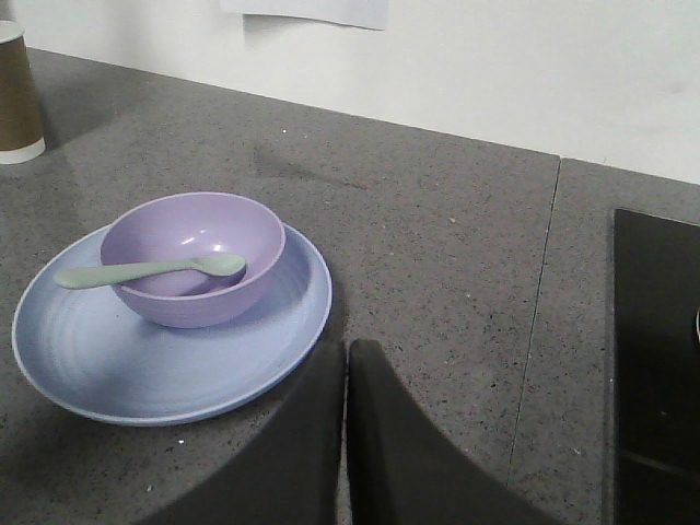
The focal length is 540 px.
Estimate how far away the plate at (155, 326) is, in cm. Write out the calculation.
Physical size ≈ 20.6 cm
Endpoints: (12, 327), (324, 325)
Apparent size = √((324 − 12)² + (327 − 325)²) = 312 px
Depth = focal length × physical size ÷ apparent size = 540 × 20.6 ÷ 312 = 35.7 cm
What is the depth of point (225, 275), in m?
0.43
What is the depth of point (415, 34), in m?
0.64
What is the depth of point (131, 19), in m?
0.77
